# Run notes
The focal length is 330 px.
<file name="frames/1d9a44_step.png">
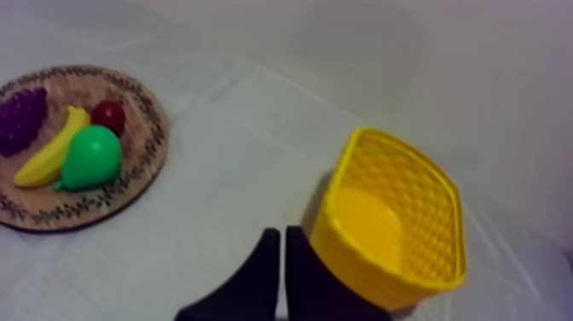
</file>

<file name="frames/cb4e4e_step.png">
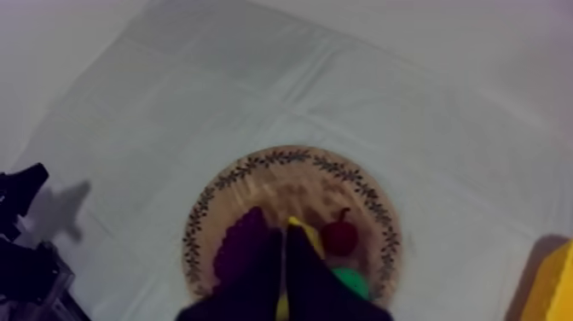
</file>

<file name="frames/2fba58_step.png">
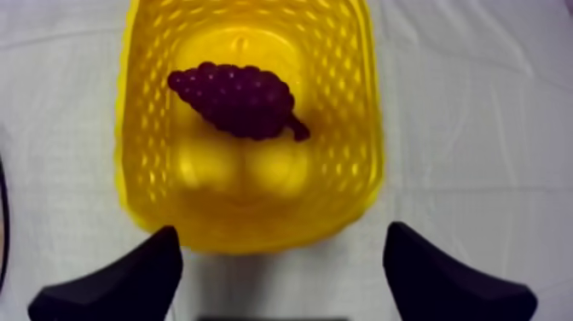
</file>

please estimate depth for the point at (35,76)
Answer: The camera depth at the point at (35,76) is 27.2 cm.
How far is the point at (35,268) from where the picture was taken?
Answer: Seen from the camera, the point at (35,268) lies at a depth of 26.2 cm.
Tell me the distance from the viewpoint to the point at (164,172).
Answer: The photo places the point at (164,172) at a depth of 25.8 cm.
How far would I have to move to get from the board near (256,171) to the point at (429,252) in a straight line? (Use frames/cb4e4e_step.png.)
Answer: Between the board near (256,171) and the point at (429,252), the distance is 27.3 cm.
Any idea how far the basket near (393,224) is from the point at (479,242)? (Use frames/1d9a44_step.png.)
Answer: Measured point to point, the basket near (393,224) and the point at (479,242) are 20.1 cm apart.
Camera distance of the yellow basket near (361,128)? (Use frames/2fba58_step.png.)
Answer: From where the picture was taken, the yellow basket near (361,128) is about 25.2 cm away.
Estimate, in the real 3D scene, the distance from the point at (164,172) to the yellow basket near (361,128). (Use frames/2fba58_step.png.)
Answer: The actual distance between the point at (164,172) and the yellow basket near (361,128) is close to 16.2 cm.
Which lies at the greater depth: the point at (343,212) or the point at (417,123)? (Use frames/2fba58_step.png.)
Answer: Of the point at (343,212) and the point at (417,123), the more remote from the camera is the point at (417,123).
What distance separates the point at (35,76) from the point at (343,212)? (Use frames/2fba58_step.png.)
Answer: The direct distance between the point at (35,76) and the point at (343,212) works out to 34.6 cm.
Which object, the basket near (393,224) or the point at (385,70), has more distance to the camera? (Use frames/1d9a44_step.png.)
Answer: Ranking the basket near (393,224) and the point at (385,70) by depth, the farther comes out as the point at (385,70).
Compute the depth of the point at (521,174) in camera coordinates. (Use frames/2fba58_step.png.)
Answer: The depth of the point at (521,174) is 36.9 cm.
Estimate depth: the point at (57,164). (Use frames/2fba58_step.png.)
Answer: The distance from the camera to the point at (57,164) is 27.4 cm.
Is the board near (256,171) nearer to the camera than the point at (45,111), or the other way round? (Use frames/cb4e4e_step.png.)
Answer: Measured from the camera, the closer of the point at (45,111) and the board near (256,171) is the board near (256,171).
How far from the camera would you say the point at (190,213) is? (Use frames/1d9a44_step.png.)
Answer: Seen from the camera, the point at (190,213) lies at a depth of 37.2 cm.
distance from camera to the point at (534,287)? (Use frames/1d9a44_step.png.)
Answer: Seen from the camera, the point at (534,287) lies at a depth of 49.2 cm.
